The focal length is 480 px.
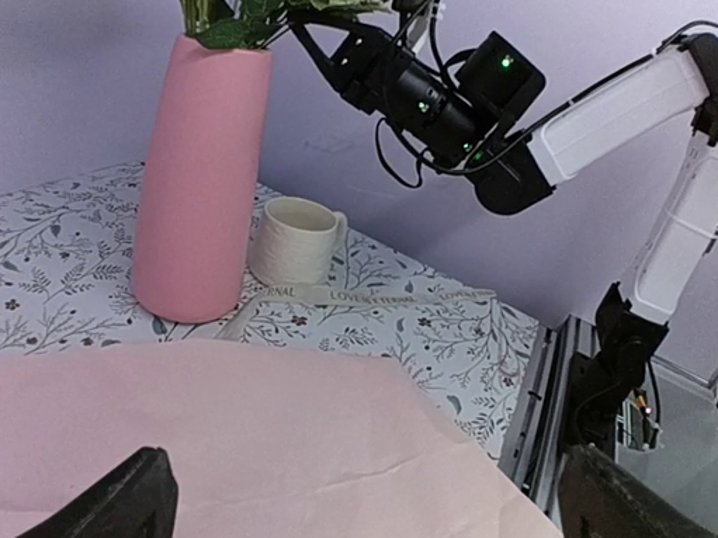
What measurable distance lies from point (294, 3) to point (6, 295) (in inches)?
15.87

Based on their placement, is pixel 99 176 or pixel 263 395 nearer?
pixel 263 395

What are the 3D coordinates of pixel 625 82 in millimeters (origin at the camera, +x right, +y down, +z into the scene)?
(230, -158, 346)

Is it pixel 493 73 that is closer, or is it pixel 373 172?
pixel 493 73

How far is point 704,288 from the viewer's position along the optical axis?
598mm

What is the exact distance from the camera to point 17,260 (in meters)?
0.46

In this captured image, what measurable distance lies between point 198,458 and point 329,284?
0.31m

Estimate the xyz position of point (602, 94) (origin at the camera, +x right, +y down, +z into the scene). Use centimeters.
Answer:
(21.0, -14.8, 35.8)

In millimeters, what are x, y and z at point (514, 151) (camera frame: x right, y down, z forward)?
(136, -102, 394)

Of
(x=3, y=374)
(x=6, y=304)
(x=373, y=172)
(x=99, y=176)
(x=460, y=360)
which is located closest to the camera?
(x=3, y=374)

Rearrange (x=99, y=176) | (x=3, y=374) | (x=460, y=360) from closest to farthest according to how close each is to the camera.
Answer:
(x=3, y=374)
(x=460, y=360)
(x=99, y=176)

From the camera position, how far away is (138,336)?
433 mm

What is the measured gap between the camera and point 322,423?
16.15 inches

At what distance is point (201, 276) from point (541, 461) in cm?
38.2

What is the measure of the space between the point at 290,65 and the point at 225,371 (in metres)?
0.58

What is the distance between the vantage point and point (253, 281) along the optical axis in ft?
1.86

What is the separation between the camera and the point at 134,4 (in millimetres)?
586

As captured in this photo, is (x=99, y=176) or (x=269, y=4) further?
(x=99, y=176)

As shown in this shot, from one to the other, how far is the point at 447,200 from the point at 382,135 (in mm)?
149

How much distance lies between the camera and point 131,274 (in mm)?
460

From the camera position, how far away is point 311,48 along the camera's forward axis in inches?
14.70

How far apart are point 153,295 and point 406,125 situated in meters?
0.29

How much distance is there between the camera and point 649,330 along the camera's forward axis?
43.0 cm
